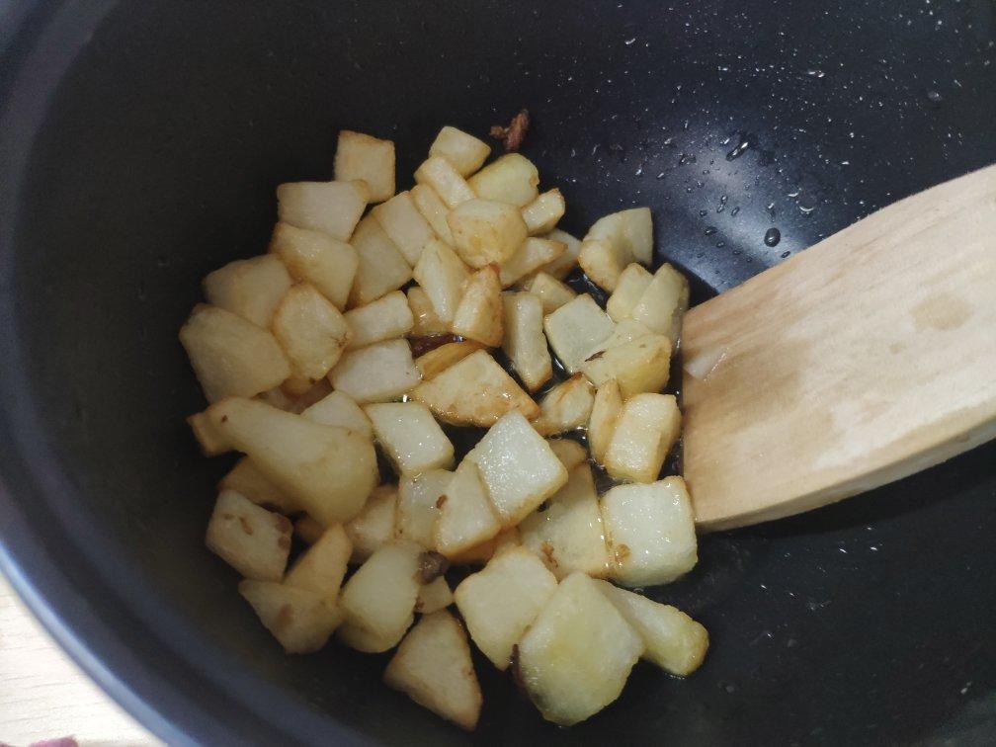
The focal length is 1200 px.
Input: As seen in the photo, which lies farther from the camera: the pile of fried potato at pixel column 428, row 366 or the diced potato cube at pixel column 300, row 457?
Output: I think the pile of fried potato.
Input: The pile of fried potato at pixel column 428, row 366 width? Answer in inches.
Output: About 5.7 in.
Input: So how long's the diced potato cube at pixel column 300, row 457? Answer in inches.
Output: That's around 1.7 in.
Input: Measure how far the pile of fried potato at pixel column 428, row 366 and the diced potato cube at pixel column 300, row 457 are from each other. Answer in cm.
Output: About 5.9 cm apart.
